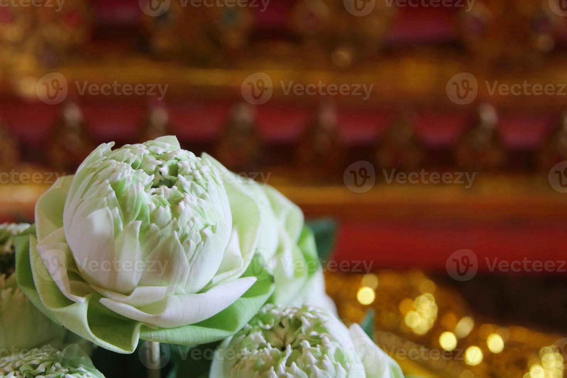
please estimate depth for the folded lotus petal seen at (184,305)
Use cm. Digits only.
27.6
